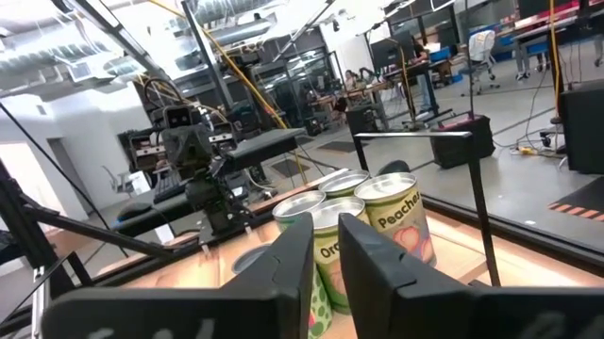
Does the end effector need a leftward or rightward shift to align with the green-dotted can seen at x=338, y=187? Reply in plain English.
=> Right, that's it.
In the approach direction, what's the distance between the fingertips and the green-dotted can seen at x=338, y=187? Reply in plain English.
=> 259 mm or so.
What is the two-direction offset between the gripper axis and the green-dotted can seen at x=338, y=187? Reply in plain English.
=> It's 37 mm right and 100 mm down.
